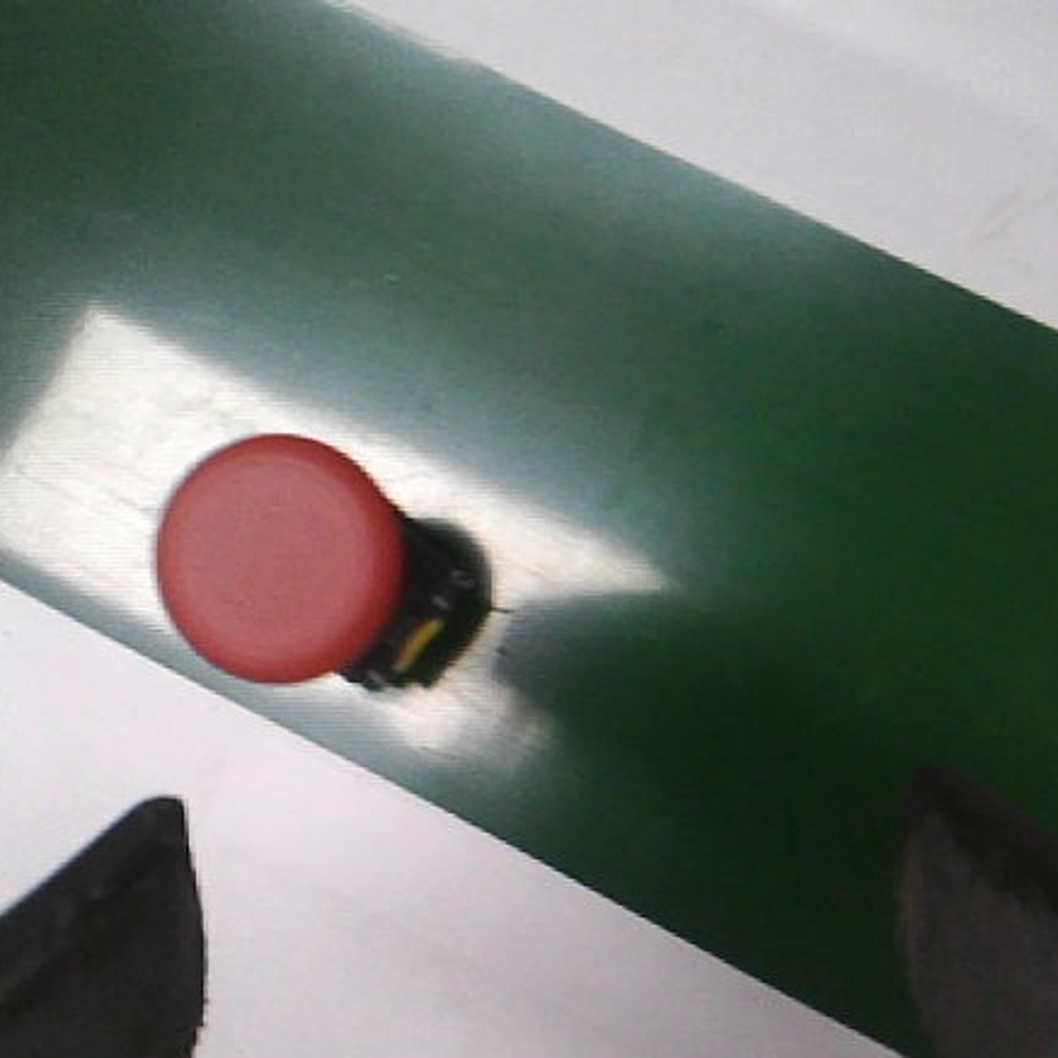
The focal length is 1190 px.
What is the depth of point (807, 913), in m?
0.245
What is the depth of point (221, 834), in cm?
32.4
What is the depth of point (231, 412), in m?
0.259
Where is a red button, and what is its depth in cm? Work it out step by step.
Pixel: (315, 558)
Endpoints: (158, 559), (403, 559)
Size in the image = 403 − 158 = 245 px
True size ≈ 2.4 cm
Depth = focal length × true size ÷ size in the image = 1190 × 2.4 ÷ 245 = 11.7 cm
